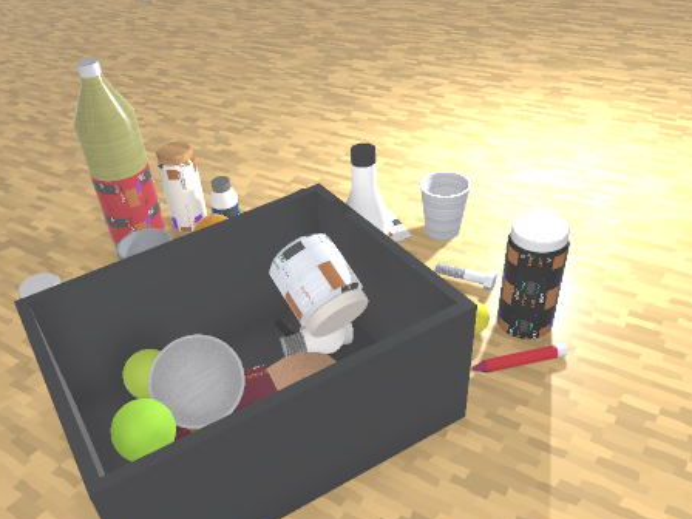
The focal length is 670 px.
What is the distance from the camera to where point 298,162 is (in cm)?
127.5

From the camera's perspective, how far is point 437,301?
706mm

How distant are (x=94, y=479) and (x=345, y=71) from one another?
127.0cm

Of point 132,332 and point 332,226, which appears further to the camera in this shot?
point 332,226

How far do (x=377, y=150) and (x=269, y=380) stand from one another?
695 mm

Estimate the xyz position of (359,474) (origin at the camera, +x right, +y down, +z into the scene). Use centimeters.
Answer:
(1.4, 23.4, 71.2)

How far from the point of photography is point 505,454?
0.729 metres

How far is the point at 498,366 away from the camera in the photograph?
0.818m

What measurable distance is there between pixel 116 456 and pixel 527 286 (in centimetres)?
52.3

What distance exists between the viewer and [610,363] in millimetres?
831

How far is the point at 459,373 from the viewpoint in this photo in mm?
718

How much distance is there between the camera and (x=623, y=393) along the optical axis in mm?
794

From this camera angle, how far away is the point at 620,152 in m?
1.234

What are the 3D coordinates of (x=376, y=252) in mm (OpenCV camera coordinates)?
(34, -7, 783)

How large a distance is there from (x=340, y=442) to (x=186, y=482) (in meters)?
0.168
